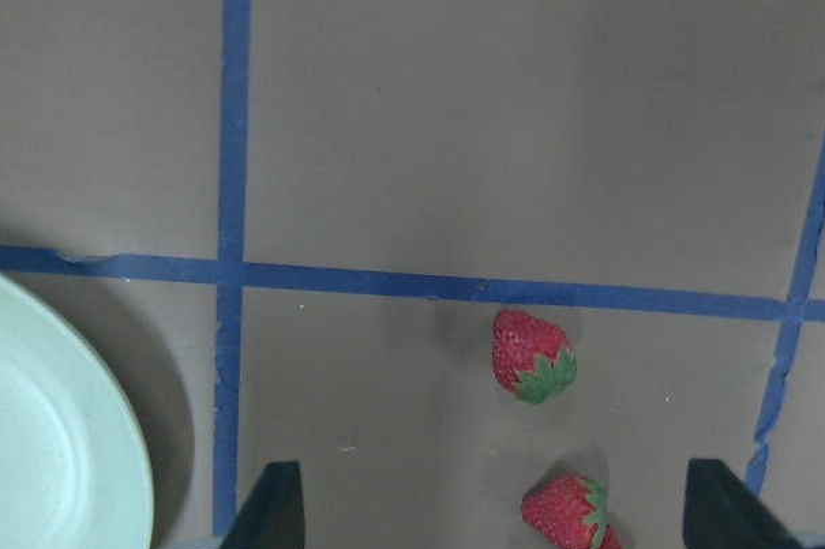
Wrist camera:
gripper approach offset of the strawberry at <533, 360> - 0.09 m.
